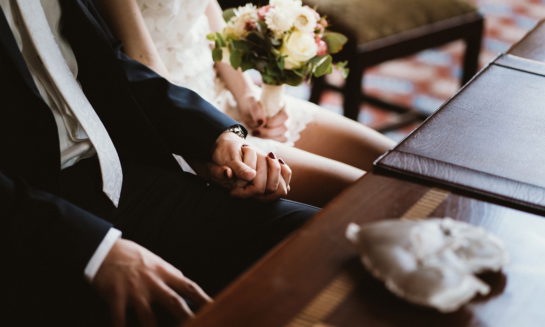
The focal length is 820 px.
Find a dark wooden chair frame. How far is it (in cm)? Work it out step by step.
Location: (401, 50)
Endpoints: (310, 99), (482, 27)
Size in the image = sqrt((482 - 310)^2 + (99 - 27)^2) = 186 px
True size ≈ 54.5 cm
Distance = focal length * true size / size in the image = 820 * 54.5 / 186 = 240.3 cm
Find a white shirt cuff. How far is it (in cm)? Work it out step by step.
Location: (101, 253)
Endpoints: (85, 278), (115, 229)
Size in the image = sqrt((115 - 85)^2 + (278 - 229)^2) = 57 px
True size ≈ 8.8 cm
Distance = focal length * true size / size in the image = 820 * 8.8 / 57 = 126.6 cm
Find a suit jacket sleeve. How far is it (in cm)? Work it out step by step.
Location: (175, 110)
Endpoints: (116, 53), (213, 142)
Size in the image = sqrt((213 - 116)^2 + (142 - 53)^2) = 132 px
True size ≈ 24.2 cm
Distance = focal length * true size / size in the image = 820 * 24.2 / 132 = 150.3 cm
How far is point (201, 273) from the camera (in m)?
1.41
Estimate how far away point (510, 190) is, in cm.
117.7
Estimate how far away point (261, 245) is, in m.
1.41
